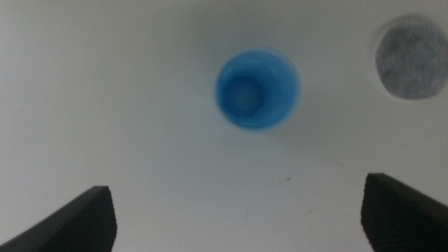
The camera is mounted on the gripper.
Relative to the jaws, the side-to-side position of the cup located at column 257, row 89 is 0.03m to the right.
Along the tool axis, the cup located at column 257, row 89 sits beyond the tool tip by 0.22m.
